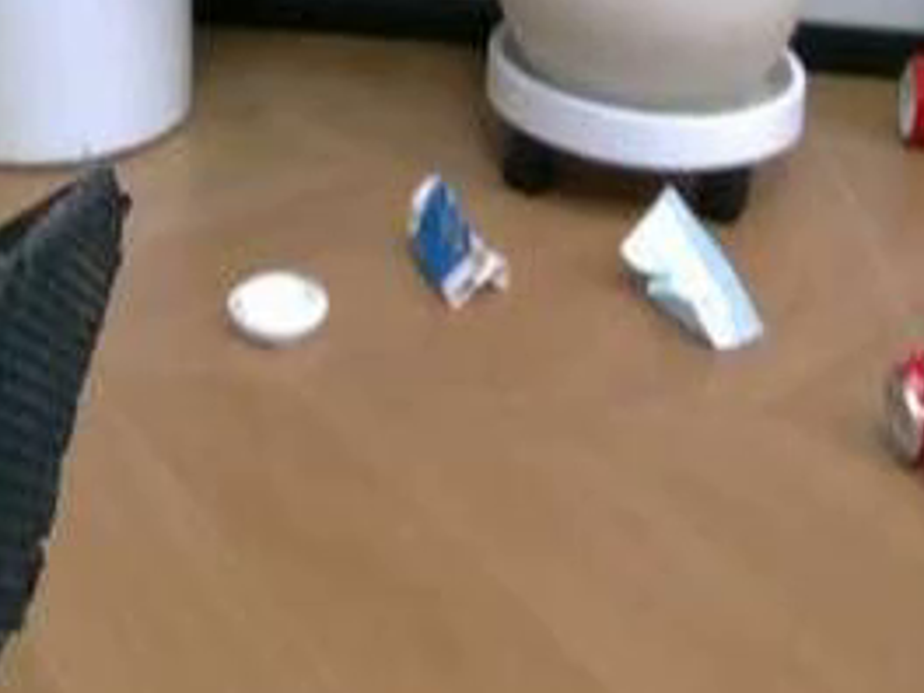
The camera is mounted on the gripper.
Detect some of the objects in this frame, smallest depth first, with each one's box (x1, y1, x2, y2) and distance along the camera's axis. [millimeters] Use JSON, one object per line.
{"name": "white lid", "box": [228, 270, 329, 346], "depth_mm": 1074}
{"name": "crumpled white paper", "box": [620, 186, 763, 350], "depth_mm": 1133}

